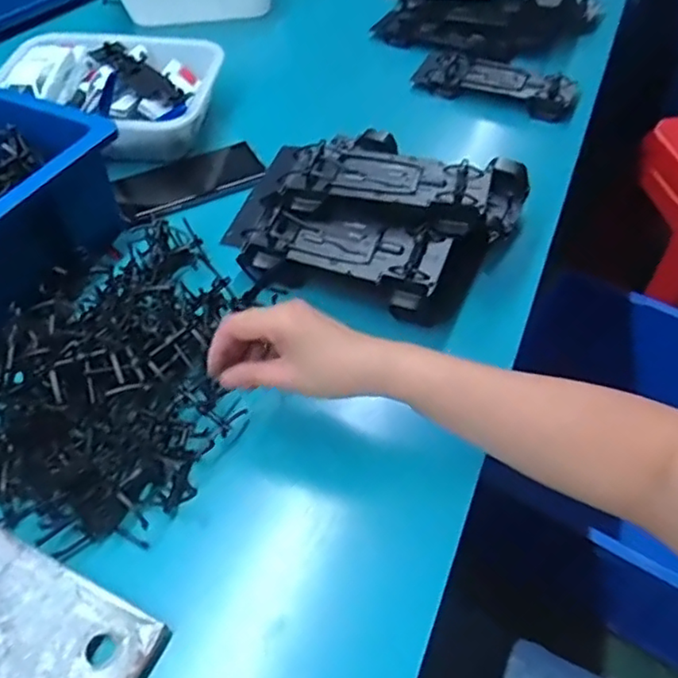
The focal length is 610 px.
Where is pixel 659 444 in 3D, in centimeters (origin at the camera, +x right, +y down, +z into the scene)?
(17.8, 5.8, 34.0)

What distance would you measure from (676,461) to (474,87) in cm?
52.6

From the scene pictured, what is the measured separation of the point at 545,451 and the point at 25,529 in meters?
0.35

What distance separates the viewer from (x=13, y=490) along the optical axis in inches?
16.45

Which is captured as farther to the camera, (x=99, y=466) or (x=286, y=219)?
(x=286, y=219)

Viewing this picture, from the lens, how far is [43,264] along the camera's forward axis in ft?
1.67

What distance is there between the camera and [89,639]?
36.6 cm

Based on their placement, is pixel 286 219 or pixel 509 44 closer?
pixel 286 219

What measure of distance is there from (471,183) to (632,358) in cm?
77.9

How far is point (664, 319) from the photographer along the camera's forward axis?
3.478ft

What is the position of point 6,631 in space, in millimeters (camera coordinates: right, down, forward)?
(-200, 176, 369)

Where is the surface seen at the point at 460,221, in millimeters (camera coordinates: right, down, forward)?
(98, -95, 489)

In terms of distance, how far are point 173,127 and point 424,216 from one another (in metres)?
0.30

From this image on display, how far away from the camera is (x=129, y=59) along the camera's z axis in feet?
2.16

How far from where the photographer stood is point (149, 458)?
427 millimetres

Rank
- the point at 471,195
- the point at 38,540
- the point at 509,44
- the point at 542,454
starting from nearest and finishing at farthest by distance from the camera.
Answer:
the point at 542,454 < the point at 38,540 < the point at 471,195 < the point at 509,44

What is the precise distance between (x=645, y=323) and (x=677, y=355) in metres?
0.08

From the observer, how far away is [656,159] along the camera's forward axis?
41.73 inches

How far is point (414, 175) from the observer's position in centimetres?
50.7

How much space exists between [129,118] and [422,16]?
40.1 cm

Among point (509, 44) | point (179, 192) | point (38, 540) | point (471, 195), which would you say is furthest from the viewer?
point (509, 44)

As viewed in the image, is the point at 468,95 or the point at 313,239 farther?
the point at 468,95

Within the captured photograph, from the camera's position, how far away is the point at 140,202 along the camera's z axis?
27.03 inches
